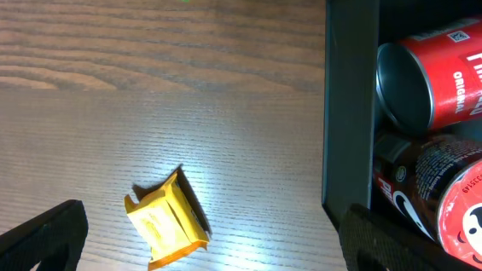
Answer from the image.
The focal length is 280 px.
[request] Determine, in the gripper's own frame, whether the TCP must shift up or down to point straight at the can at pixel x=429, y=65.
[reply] up
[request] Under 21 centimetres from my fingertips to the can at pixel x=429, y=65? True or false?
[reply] true
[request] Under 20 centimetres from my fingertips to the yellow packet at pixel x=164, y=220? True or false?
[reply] true
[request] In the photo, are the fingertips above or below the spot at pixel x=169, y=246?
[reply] above
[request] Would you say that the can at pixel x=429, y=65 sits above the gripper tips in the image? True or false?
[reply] true
